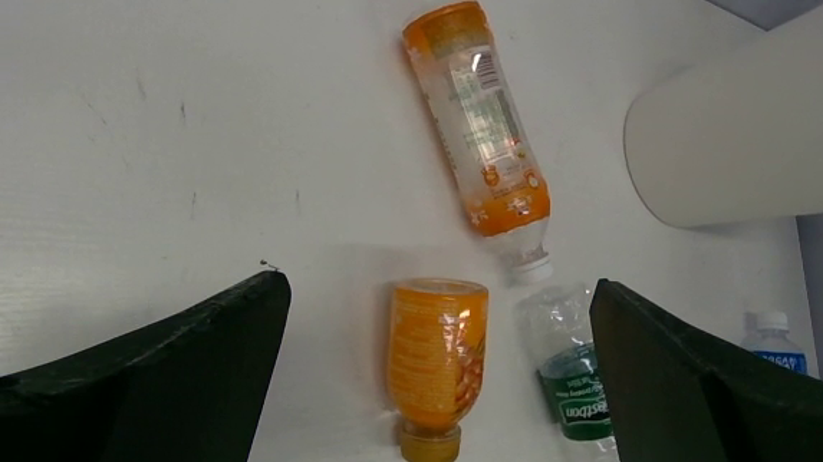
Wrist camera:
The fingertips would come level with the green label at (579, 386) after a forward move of 3.8 inches.
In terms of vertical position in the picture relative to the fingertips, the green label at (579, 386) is further down.
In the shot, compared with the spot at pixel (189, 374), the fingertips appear higher.
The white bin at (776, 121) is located 16.5 inches from the end effector's fingertips.
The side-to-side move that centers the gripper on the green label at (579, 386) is 3.8 inches to the right.
